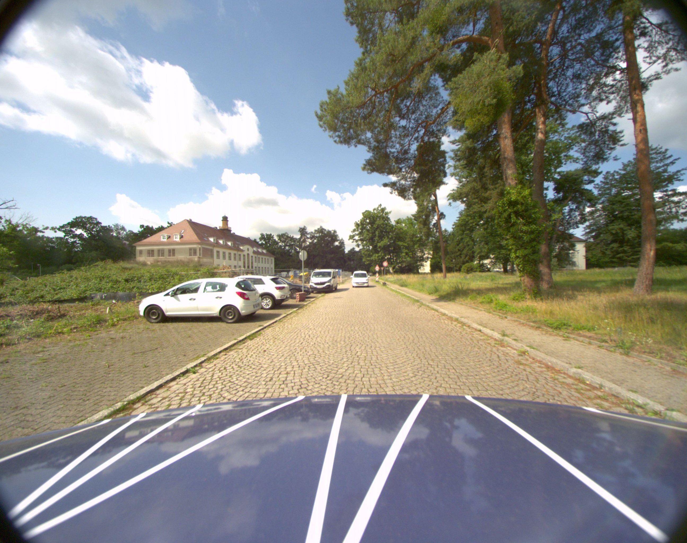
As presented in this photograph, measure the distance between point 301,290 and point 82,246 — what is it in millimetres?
87493

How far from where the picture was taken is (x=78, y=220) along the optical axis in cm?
6704

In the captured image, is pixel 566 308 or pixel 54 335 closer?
pixel 54 335

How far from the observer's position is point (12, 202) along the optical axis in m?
43.8

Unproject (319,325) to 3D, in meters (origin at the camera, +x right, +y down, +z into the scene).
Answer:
(-0.83, 1.67, 7.89)

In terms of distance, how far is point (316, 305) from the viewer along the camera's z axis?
42.9ft

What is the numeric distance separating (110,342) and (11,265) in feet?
99.4

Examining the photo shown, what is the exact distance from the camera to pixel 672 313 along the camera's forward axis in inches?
248

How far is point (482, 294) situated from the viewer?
1252 centimetres

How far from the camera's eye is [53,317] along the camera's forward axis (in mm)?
7941

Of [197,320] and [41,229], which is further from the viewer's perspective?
[41,229]

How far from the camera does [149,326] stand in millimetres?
7810

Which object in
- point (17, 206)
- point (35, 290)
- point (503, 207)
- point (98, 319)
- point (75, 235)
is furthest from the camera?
point (75, 235)

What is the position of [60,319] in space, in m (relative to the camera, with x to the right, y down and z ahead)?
(-9.52, 1.51, 8.08)

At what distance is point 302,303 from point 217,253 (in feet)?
197

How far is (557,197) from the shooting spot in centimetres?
4201

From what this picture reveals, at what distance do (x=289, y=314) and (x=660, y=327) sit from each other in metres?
10.7

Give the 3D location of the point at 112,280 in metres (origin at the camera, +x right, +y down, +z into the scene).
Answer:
(-16.44, 0.45, 17.04)

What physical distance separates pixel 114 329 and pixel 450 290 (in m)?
15.8

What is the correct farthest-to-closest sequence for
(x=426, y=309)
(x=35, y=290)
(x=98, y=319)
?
1. (x=35, y=290)
2. (x=426, y=309)
3. (x=98, y=319)

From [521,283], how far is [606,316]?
10.7 ft

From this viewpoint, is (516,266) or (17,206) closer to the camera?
(516,266)

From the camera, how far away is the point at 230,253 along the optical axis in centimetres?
7143
